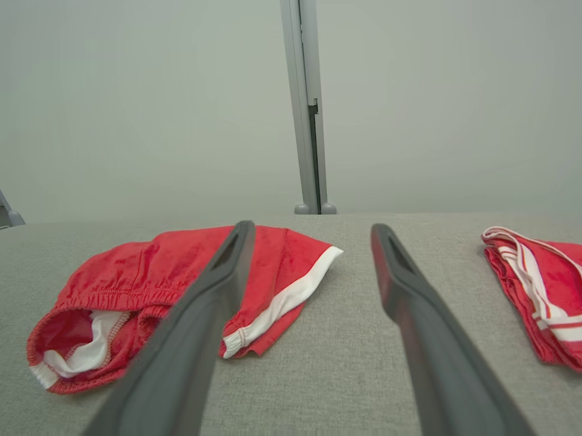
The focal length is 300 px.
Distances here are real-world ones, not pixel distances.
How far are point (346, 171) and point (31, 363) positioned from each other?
0.619m

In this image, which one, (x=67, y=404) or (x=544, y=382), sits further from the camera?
(x=67, y=404)

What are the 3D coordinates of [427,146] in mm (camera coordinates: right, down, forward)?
(303, -159, 627)

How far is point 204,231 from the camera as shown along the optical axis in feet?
0.926

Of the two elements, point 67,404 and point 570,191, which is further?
point 570,191

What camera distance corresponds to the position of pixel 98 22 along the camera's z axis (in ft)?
2.135

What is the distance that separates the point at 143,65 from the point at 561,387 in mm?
853

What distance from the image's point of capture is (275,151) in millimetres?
710

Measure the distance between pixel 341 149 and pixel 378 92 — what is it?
146 mm

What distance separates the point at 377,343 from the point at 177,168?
70.3 cm

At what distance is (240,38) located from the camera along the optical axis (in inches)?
23.83

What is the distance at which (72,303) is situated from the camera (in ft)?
0.752

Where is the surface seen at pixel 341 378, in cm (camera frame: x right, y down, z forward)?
(3.7, 11.9, 21.5)

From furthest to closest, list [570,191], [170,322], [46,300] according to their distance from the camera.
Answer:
[570,191], [46,300], [170,322]

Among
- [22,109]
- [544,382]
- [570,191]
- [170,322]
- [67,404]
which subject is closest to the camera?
[170,322]

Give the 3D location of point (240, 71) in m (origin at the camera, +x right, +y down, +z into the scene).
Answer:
(-0.108, -0.316, 0.638)

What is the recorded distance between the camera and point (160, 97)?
2.313 feet

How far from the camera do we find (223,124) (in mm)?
704

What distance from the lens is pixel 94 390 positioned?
0.236 meters

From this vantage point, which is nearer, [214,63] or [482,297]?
[482,297]

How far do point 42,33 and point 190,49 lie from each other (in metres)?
0.367

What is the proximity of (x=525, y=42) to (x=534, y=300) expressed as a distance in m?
0.527

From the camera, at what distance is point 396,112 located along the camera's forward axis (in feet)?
1.994
